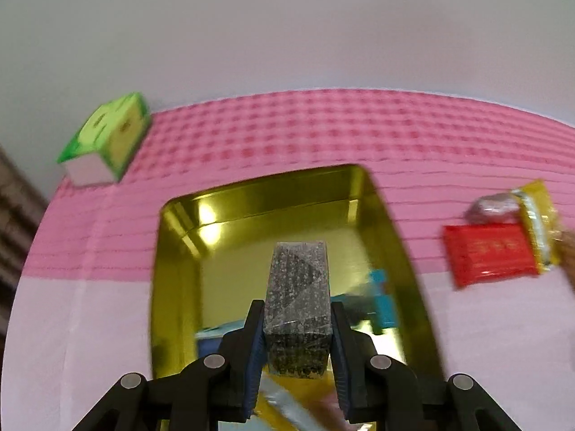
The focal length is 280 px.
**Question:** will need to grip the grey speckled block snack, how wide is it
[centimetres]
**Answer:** 2.6

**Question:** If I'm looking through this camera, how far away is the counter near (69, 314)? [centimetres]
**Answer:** 21.0

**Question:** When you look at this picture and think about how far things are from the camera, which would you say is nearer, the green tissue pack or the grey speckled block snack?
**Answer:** grey speckled block snack

